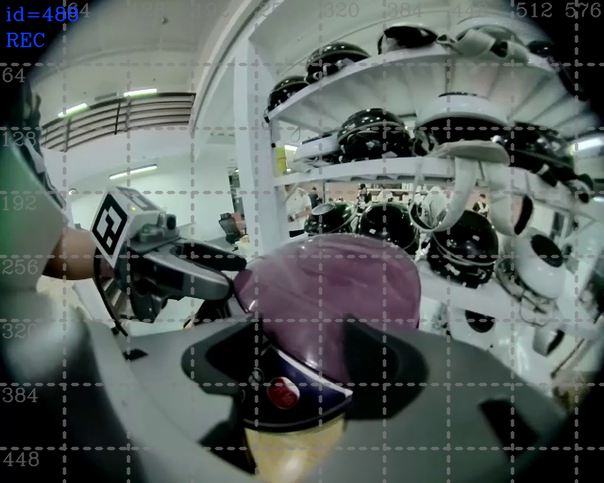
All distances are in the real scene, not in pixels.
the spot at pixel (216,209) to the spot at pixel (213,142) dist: 189.3 cm
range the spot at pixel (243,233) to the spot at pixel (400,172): 406.2 cm
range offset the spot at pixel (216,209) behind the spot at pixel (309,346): 361.9 cm
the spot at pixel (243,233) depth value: 391.0 cm
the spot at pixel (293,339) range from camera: 9.7 cm
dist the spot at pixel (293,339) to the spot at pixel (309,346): 1.3 cm
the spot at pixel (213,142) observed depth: 233.7 cm
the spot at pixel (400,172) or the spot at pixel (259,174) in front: The spot at pixel (400,172)
